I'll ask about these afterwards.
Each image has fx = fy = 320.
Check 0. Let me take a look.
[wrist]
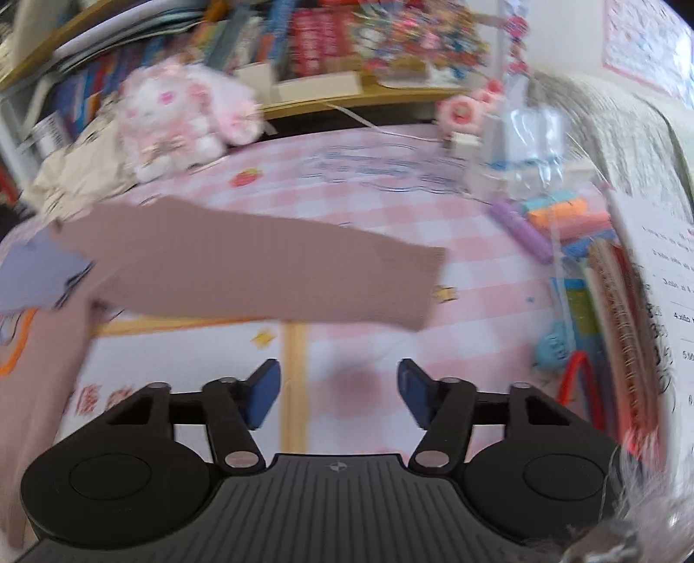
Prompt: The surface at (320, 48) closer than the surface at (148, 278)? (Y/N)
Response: N.

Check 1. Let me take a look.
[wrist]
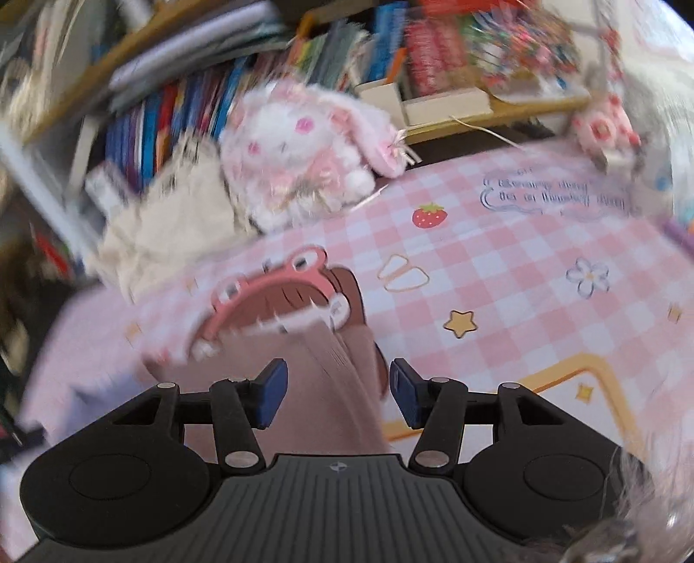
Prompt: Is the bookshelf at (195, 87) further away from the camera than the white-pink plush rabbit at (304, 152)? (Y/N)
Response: Y.

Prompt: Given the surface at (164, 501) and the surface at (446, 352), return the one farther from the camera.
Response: The surface at (446, 352).

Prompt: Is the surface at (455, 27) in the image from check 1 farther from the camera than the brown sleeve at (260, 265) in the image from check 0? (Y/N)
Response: Y.

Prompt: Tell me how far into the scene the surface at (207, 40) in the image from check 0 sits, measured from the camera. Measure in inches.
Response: Approximately 14.4 in.

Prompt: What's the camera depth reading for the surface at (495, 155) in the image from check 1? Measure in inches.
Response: Approximately 14.1 in.

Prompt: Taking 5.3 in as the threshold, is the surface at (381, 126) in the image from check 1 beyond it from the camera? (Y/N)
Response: Y.

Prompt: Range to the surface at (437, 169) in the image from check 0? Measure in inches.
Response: Approximately 12.3 in.

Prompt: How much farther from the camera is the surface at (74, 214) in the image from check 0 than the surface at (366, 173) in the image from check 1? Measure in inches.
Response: 2.2 in.

